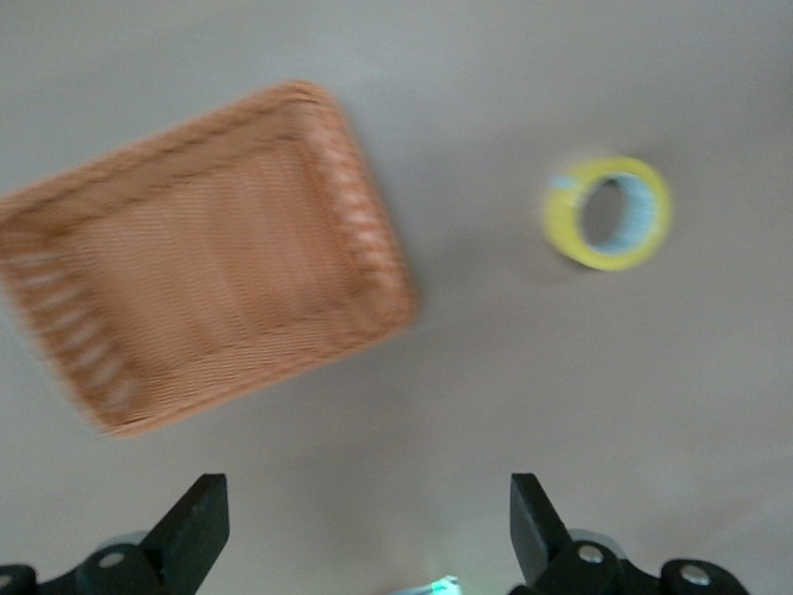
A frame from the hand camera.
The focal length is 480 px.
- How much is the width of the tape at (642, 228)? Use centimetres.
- 12.5 centimetres
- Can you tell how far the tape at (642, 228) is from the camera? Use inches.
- 19.5 inches
